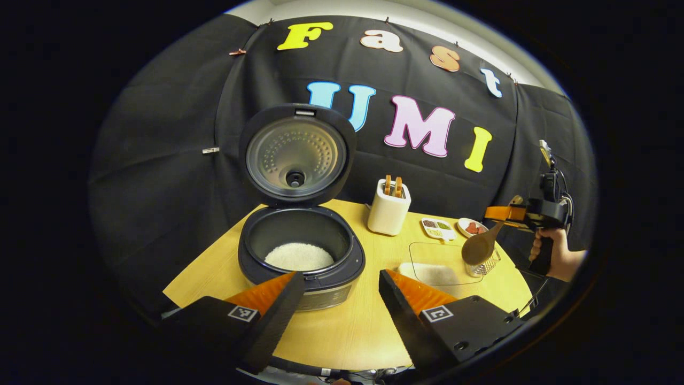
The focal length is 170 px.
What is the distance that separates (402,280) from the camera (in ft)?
0.376

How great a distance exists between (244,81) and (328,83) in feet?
1.624

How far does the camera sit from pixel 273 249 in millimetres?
374

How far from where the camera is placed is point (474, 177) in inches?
30.41

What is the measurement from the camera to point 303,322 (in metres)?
0.240

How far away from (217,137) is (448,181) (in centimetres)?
128.4

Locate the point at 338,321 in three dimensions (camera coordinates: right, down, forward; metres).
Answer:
(-0.008, 0.285, 0.255)

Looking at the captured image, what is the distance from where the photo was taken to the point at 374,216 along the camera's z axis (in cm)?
59.4

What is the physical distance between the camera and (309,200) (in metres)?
0.400

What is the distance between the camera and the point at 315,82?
2.199 feet

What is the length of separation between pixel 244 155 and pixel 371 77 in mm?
752

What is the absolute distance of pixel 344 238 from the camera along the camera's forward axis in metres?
0.349

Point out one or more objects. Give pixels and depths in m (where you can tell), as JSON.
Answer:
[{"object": "rice cooker", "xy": [300, 267], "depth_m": 0.339}, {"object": "white toaster", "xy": [388, 208], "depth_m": 0.555}, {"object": "wire chopstick holder", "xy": [483, 265]}]

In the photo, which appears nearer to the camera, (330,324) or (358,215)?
(330,324)

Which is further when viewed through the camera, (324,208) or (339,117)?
(324,208)

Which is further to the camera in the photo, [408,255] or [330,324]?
[408,255]

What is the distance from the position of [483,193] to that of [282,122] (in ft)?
3.697

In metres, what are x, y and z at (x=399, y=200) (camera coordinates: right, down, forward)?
(0.190, 0.018, 0.543)
